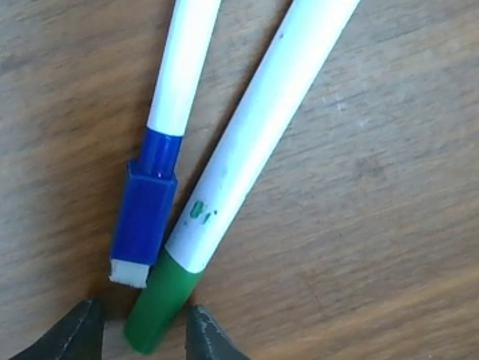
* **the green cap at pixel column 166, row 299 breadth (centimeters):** 1
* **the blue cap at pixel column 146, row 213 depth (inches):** 5
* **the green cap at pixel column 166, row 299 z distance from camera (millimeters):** 140
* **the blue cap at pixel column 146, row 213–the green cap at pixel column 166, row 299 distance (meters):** 0.03
